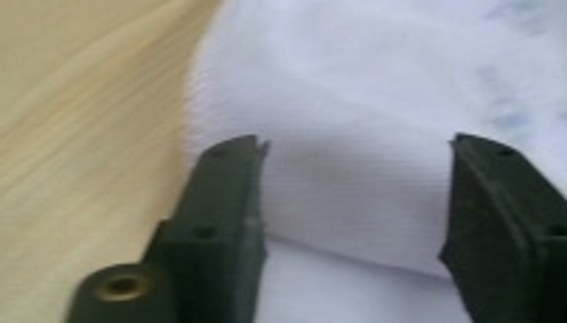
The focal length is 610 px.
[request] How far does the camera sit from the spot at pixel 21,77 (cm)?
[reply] It's roughly 15.7 centimeters from the lens.
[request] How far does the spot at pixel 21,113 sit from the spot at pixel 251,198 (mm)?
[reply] They're about 90 millimeters apart.
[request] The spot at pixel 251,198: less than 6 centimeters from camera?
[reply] no
